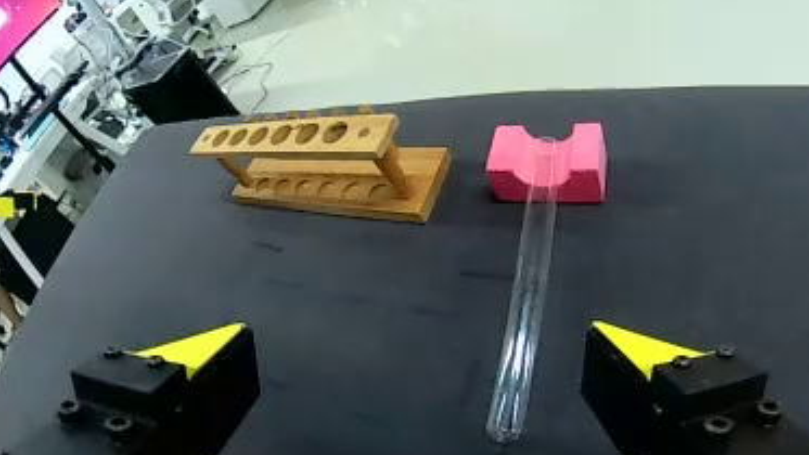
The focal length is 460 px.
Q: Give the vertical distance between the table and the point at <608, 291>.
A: Its height is 0 cm.
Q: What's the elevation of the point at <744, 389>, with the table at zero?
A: It's 18 cm up.
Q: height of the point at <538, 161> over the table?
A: It's 3 cm up.
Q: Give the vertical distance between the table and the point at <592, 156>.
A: It's 4 cm up.
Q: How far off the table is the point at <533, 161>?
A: It's 3 cm up.
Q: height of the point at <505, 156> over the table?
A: It's 4 cm up.
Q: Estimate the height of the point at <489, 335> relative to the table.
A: It's 0 cm up.
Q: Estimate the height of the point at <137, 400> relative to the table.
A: It's 22 cm up.
